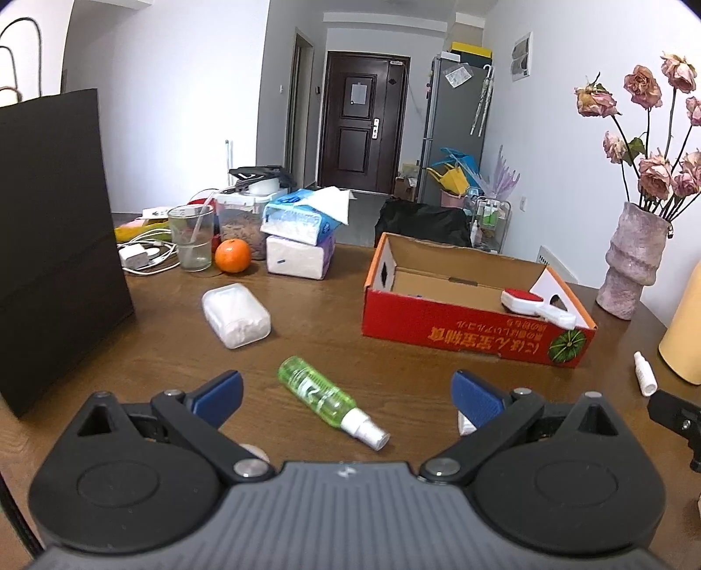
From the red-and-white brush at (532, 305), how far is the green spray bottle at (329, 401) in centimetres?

Approx. 32.3 cm

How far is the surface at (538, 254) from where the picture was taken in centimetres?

Approx. 148.7 cm

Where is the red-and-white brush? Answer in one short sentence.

The red-and-white brush is in the open red cardboard box on the table.

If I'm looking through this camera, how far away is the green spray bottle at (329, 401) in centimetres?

Approx. 29.0 cm

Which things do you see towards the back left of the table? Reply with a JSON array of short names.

["white cables", "clear glass", "orange", "clear plastic container", "blue and white tissue pack", "white and purple tissue pack"]

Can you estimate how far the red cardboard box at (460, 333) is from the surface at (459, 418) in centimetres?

Approx. 12.4 cm

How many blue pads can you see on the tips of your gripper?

Two blue pads

